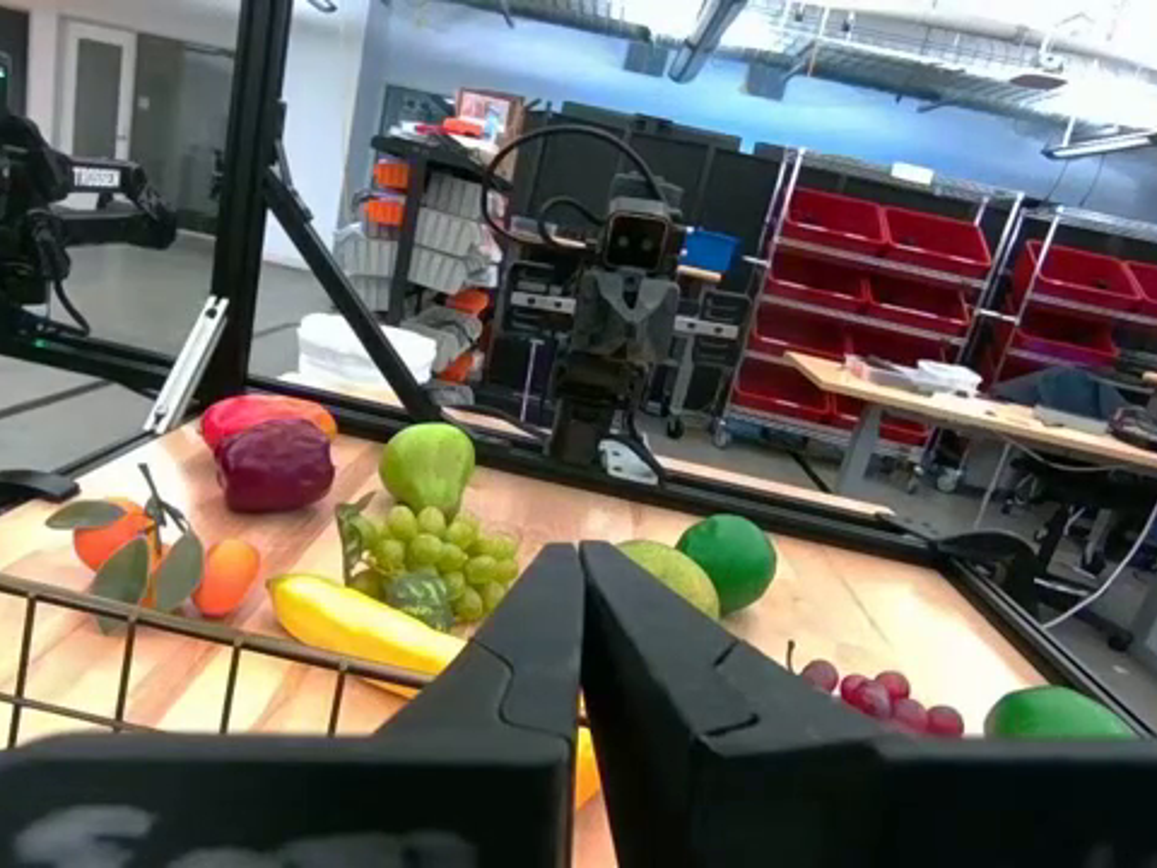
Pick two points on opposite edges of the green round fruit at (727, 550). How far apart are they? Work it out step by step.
True span ~ 6.4 cm
Edge pixels: (707, 519), (759, 597)
Span in the image = sqrt((759 - 707)**2 + (597 - 519)**2) = 94 px
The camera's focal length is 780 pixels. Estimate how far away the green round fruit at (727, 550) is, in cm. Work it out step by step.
Depth = focal length * true span / span in the image = 780 * 6.4 / 94 = 53.1 cm
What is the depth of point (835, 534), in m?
0.745
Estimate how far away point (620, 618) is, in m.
0.080
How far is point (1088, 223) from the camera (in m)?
4.297
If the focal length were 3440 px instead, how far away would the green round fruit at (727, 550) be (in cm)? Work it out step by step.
Depth = focal length * true span / span in the image = 3440 * 6.4 / 94 = 234.2 cm
